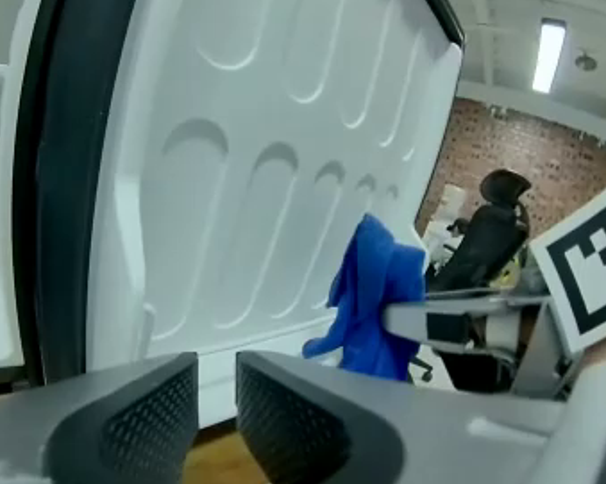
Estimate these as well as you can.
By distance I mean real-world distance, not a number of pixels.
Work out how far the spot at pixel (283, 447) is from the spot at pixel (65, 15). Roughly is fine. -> 17 centimeters or so.
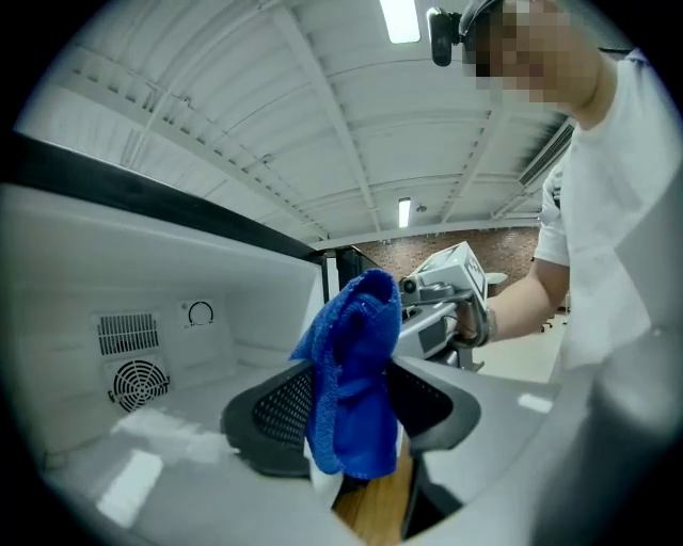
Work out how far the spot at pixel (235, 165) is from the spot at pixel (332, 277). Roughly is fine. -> 255 centimeters or so.
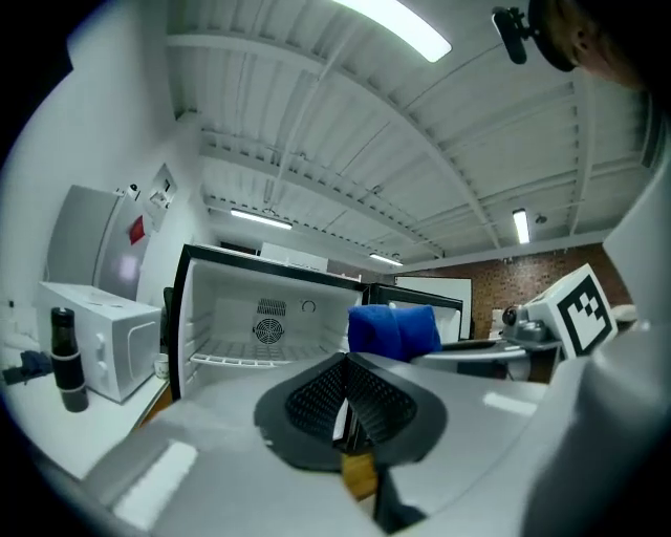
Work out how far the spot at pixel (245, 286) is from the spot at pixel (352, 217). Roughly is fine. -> 297 centimeters or so.
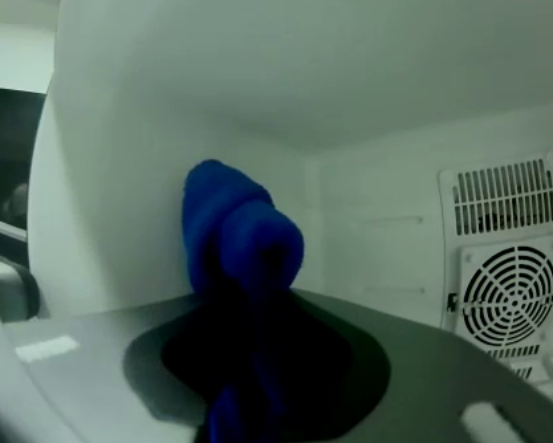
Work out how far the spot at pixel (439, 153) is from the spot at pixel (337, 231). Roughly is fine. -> 11 centimeters or so.
